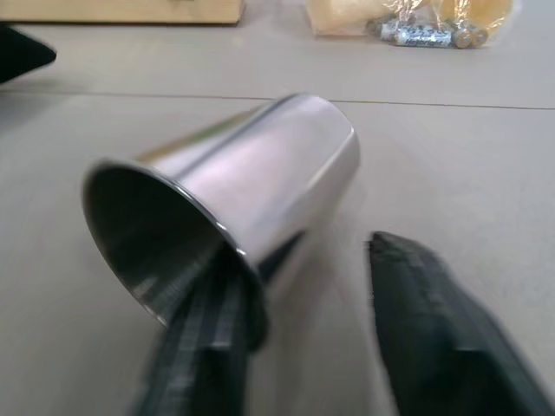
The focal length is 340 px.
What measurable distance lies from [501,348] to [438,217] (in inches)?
3.31

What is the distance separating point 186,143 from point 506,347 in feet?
0.27

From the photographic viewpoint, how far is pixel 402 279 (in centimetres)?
7.1

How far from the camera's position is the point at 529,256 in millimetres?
123

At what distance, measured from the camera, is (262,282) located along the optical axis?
7.4 cm

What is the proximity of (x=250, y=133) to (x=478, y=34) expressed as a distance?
32.1cm

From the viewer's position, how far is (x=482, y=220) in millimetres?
137

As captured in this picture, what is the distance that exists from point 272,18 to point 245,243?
13.91 inches

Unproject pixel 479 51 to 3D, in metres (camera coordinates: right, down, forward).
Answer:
(0.189, -0.143, 0.308)

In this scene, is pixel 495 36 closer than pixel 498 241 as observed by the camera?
No

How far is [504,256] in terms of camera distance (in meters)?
0.12

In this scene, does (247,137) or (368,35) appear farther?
(368,35)

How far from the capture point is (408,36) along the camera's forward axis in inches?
12.13

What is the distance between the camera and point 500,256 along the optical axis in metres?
0.12

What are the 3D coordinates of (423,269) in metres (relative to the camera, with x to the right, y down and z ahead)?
(0.031, 0.013, 0.071)

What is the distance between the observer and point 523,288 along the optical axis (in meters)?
0.11

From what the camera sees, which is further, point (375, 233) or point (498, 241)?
point (498, 241)

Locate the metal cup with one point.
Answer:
(230, 203)
